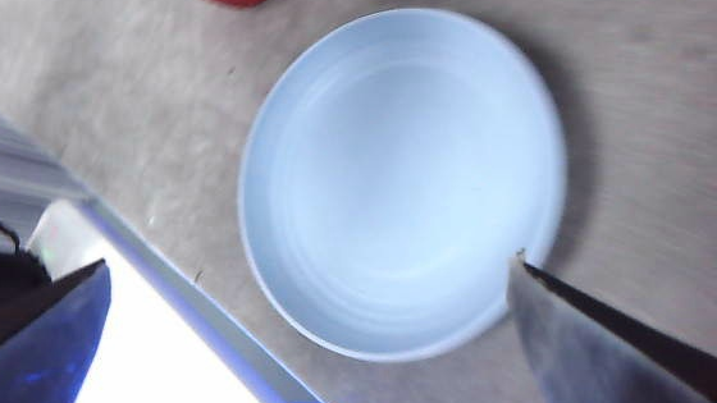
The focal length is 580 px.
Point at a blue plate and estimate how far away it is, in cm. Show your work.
Location: (405, 161)
Endpoints: (402, 9), (402, 360)
Size in the image = 360 - 9 = 351 px
Real size ≈ 19.4 cm
Depth = focal length · real size / size in the image = 580 · 19.4 / 351 = 32.1 cm
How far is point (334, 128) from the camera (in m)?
0.370
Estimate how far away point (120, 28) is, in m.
0.539
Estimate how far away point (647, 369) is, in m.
0.089
